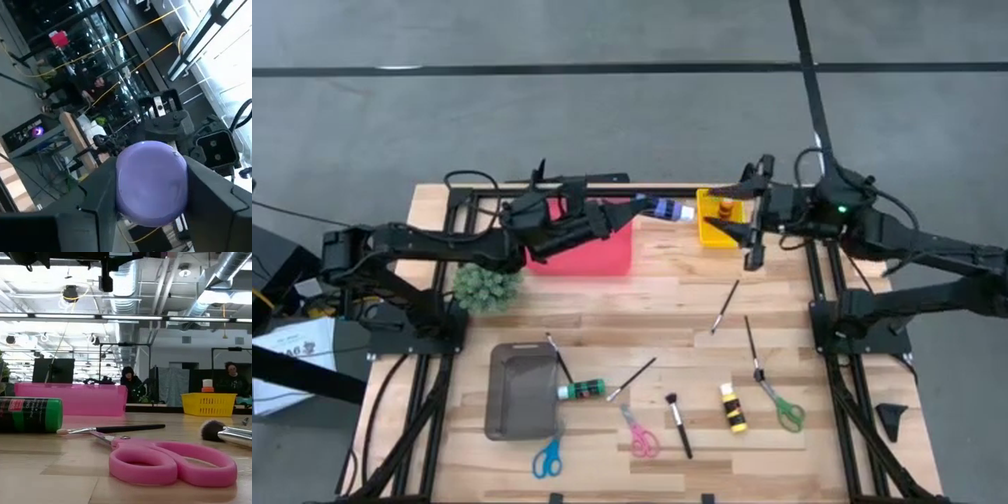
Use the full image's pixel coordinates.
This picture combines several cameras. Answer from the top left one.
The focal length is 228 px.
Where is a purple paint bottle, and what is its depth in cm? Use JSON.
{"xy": [150, 183], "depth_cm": 8.8}
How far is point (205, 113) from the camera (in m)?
4.590
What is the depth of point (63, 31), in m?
4.336
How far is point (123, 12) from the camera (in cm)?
471.4
